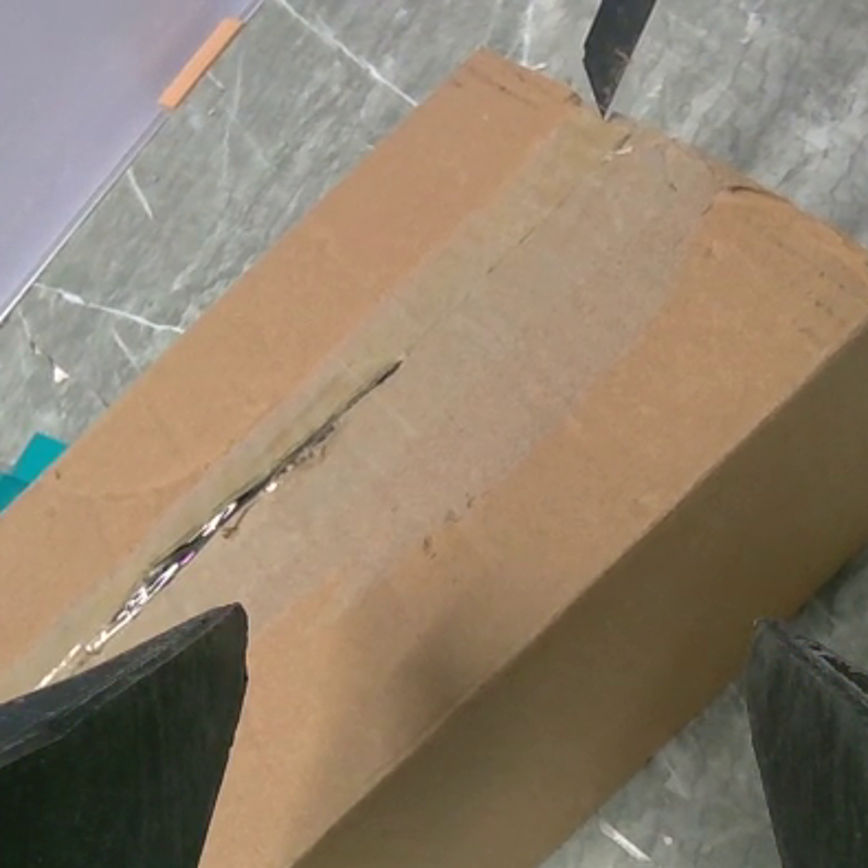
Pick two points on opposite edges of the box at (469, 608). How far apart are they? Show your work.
Physical size ~ 18.6 cm
Edges: (194, 327), (631, 773)
Size in pixels = sqrt((631 - 194)**2 + (773 - 327)**2) = 624 px
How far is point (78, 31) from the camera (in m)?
0.523
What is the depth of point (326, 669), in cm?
19.2
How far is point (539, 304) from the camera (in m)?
0.206
